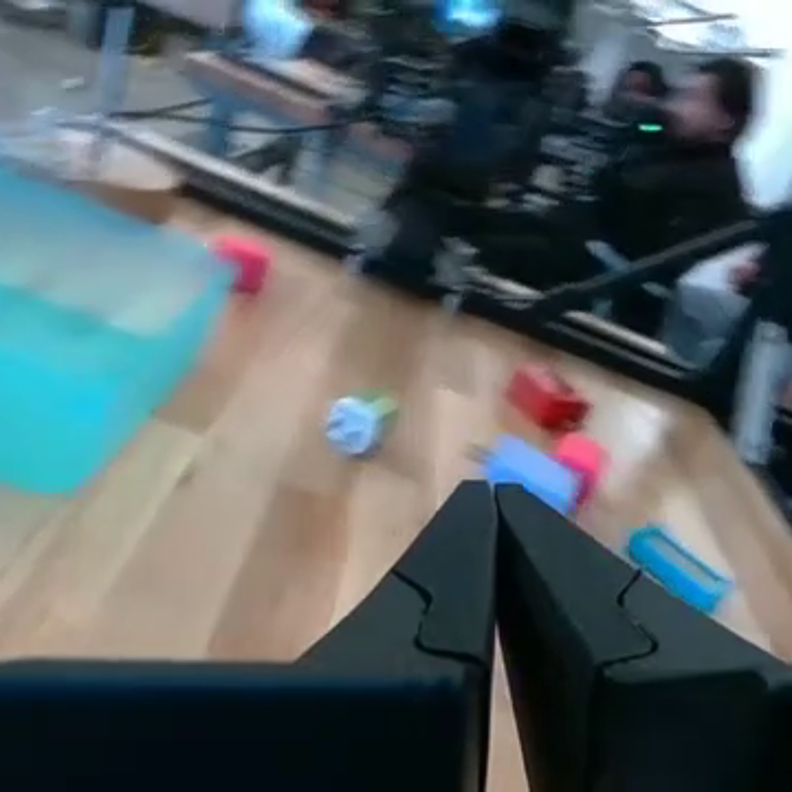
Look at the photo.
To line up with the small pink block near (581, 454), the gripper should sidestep right.
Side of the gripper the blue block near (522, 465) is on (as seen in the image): right
